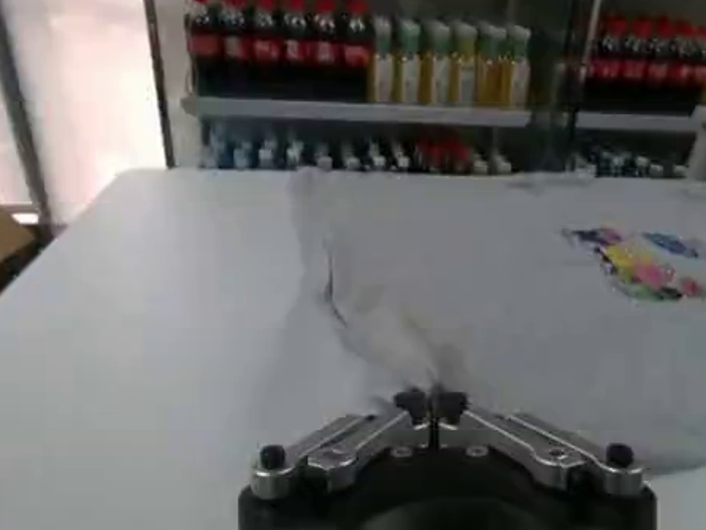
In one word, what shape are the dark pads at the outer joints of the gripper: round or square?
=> Round
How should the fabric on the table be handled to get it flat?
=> Grip an edge and pull gently.
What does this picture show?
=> A robot gripper is pinching a pale piece of fabric with a colourful print on a white table, with shelves of bottled drinks behind it.
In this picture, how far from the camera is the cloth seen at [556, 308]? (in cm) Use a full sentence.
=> The z-distance from the camera to the cloth seen at [556, 308] is 38.2 cm.
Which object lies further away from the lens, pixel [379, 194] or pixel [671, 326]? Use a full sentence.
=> Ranking pixel [379, 194] and pixel [671, 326] by depth, the farther comes out as pixel [379, 194].
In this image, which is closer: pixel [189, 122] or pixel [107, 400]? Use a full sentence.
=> Comparing pixel [189, 122] with pixel [107, 400], the nearer to the camera is pixel [107, 400].
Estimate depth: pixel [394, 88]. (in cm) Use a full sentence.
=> The photo places pixel [394, 88] at a depth of 134.3 cm.
